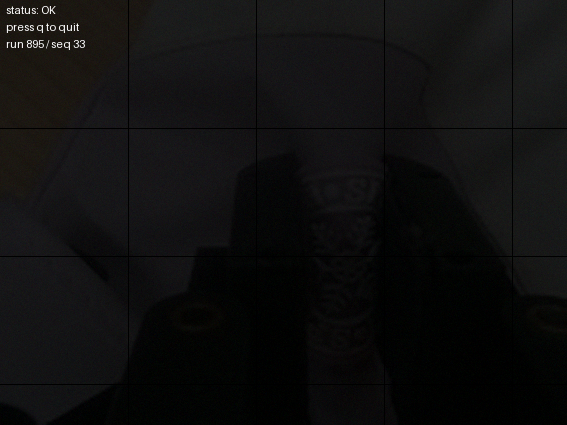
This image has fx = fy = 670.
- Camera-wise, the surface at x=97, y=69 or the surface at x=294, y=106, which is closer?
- the surface at x=294, y=106
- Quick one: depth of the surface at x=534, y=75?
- around 117mm
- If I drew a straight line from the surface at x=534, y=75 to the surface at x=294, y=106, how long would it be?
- around 46mm
